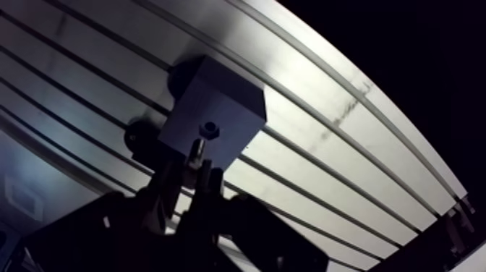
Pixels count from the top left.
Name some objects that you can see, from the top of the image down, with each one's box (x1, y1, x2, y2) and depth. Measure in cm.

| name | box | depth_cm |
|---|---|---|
| gray metal block | [158, 56, 266, 169] | 22.8 |
| metal hex nut | [199, 122, 220, 140] | 25.6 |

